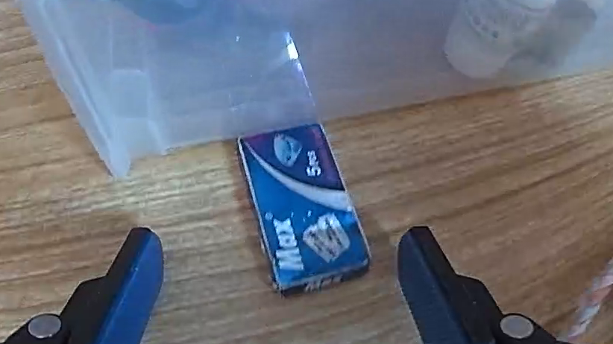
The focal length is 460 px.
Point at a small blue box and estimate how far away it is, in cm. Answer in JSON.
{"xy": [312, 238], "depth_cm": 12.3}
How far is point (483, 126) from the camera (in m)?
0.156
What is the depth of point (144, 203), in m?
0.132
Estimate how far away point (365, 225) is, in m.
0.133
